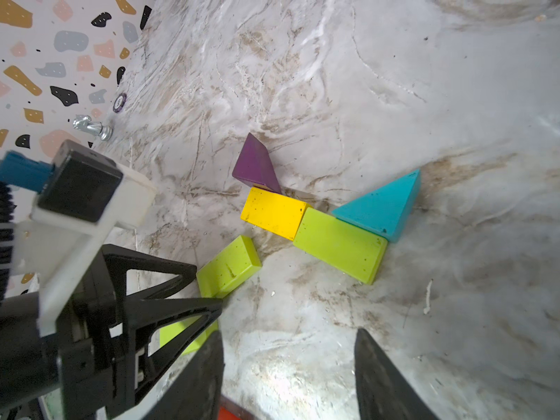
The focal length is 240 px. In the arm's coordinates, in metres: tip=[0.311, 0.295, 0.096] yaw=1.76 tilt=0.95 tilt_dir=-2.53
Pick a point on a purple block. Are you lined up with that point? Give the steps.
Purple block: at (253, 169)
Going straight down, the gripper lands at: (347, 328)
Error right in the picture: about -0.060 m
Error up in the picture: about 0.112 m
Picture right, in the arm's axes = (cos(yaw), sin(yaw)) = (cos(1.76), sin(1.76)) = (-0.188, 0.982)
Picture up, in the arm's axes = (-sin(yaw), cos(yaw)) = (-0.982, -0.188)
Move = error right * picture right + error up * picture up = -0.060 * (-0.188, 0.982) + 0.112 * (-0.982, -0.188) = (-0.099, -0.080) m
Target = tip + move = (0.311, 0.295) + (-0.099, -0.080) = (0.212, 0.215) m
Distance to move = sqrt((-0.099)^2 + (-0.080)^2) = 0.127 m
Lined up (within 0.02 m)? 0.127 >= 0.02, so no
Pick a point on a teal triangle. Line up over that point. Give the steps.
Teal triangle: at (379, 212)
Going straight down, the gripper lands at: (347, 328)
Error right in the picture: about 0.034 m
Error up in the picture: about 0.062 m
Picture right, in the arm's axes = (cos(yaw), sin(yaw)) = (cos(1.76), sin(1.76)) = (-0.188, 0.982)
Picture up, in the arm's axes = (-sin(yaw), cos(yaw)) = (-0.982, -0.188)
Move = error right * picture right + error up * picture up = 0.034 * (-0.188, 0.982) + 0.062 * (-0.982, -0.188) = (-0.067, 0.022) m
Target = tip + move = (0.311, 0.295) + (-0.067, 0.022) = (0.244, 0.317) m
Distance to move = sqrt((-0.067)^2 + 0.022^2) = 0.071 m
Lined up before the move (within 0.02 m)? 0.071 >= 0.02, so no
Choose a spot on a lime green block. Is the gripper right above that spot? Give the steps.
Lime green block: at (351, 248)
Going straight down, the gripper lands at: (347, 328)
Error right in the picture: about 0.012 m
Error up in the picture: about 0.047 m
Picture right, in the arm's axes = (cos(yaw), sin(yaw)) = (cos(1.76), sin(1.76)) = (-0.188, 0.982)
Picture up, in the arm's axes = (-sin(yaw), cos(yaw)) = (-0.982, -0.188)
Move = error right * picture right + error up * picture up = 0.012 * (-0.188, 0.982) + 0.047 * (-0.982, -0.188) = (-0.048, 0.003) m
Target = tip + move = (0.311, 0.295) + (-0.048, 0.003) = (0.263, 0.298) m
Distance to move = sqrt((-0.048)^2 + 0.003^2) = 0.048 m
Lined up (within 0.02 m)? 0.048 >= 0.02, so no
